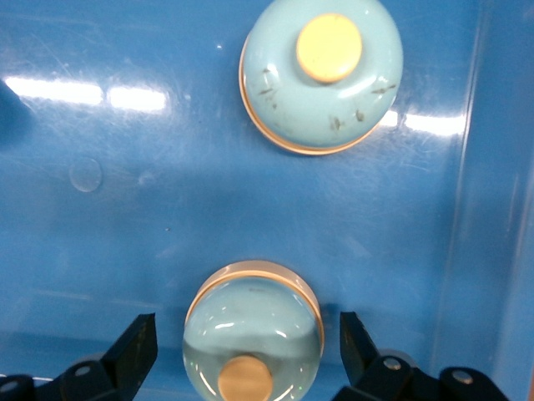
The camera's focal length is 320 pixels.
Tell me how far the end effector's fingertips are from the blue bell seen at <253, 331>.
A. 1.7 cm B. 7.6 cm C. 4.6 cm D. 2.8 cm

C

